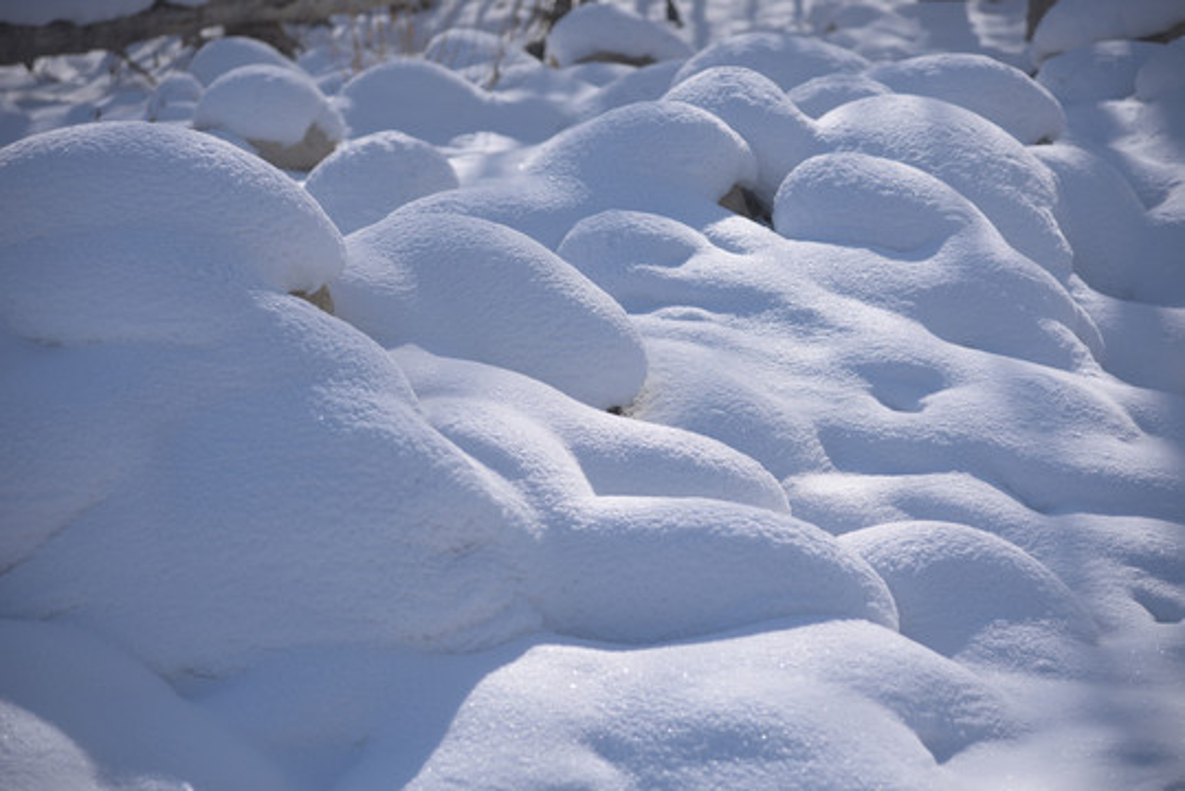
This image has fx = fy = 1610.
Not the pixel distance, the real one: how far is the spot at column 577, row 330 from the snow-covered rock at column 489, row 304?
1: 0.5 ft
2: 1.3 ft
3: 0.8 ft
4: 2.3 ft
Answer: 1
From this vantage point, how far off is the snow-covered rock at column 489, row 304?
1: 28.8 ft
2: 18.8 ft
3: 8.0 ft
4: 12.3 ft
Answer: 3
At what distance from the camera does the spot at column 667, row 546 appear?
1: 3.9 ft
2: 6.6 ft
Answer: 2
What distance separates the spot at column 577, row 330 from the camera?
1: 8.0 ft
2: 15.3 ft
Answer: 1
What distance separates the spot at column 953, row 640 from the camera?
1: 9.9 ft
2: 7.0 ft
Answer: 2
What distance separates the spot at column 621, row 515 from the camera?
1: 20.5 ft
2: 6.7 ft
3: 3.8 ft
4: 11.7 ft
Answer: 2
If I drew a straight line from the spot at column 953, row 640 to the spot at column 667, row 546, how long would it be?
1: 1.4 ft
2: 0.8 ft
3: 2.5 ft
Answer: 1
